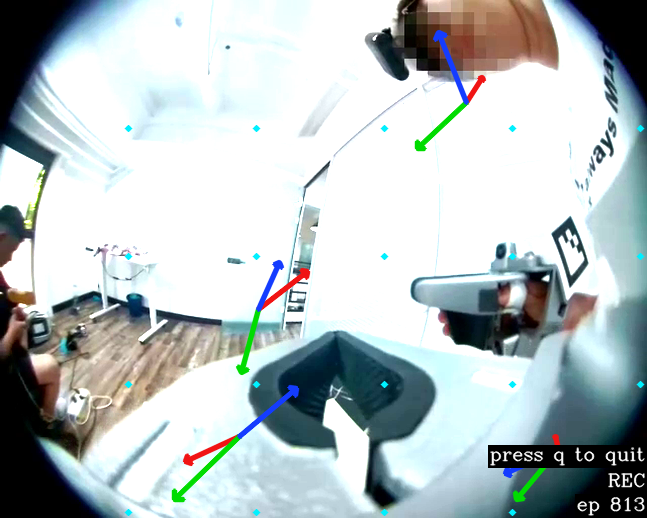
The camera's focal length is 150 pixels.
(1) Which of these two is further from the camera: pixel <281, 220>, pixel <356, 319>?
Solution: pixel <281, 220>
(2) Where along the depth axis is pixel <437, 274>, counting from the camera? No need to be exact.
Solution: 50 cm
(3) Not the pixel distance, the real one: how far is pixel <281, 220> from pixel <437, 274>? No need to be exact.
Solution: 204 cm
